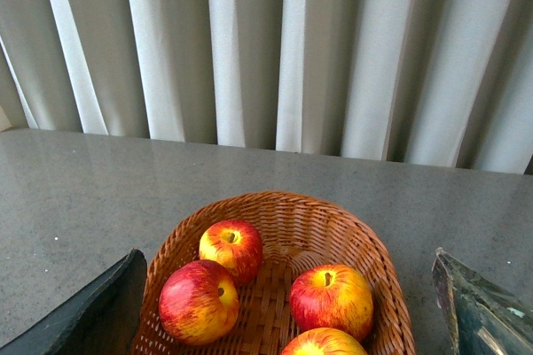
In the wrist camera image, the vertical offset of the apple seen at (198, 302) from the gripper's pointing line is 6.2 inches down.
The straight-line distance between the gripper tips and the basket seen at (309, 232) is 13.7 inches.
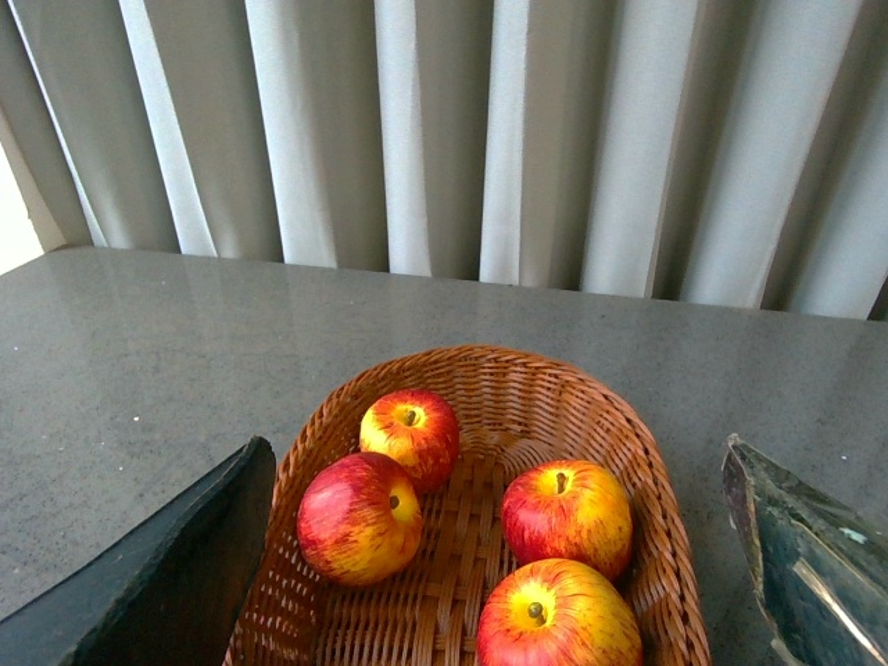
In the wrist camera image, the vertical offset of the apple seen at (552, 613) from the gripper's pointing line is 6.3 inches down.
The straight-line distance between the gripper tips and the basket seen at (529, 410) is 13.7 inches.
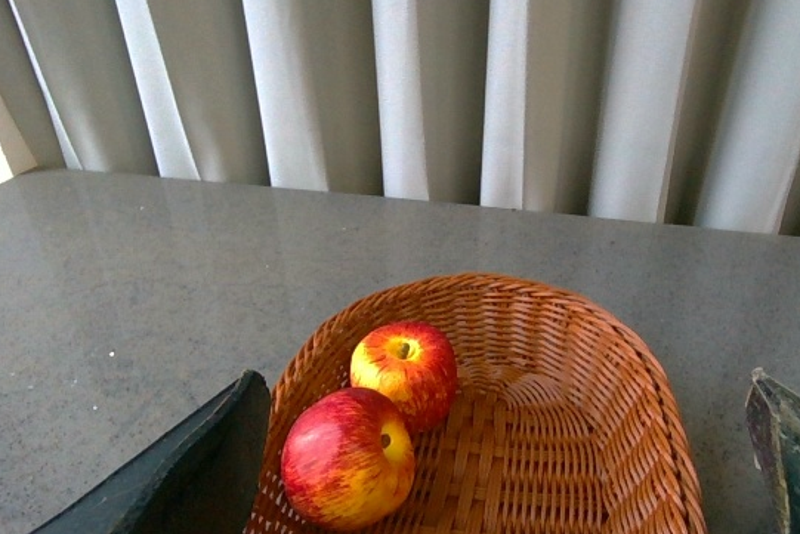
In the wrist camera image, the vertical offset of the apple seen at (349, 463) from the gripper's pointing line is 6.3 inches down.
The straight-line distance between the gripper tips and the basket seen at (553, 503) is 10.7 inches.
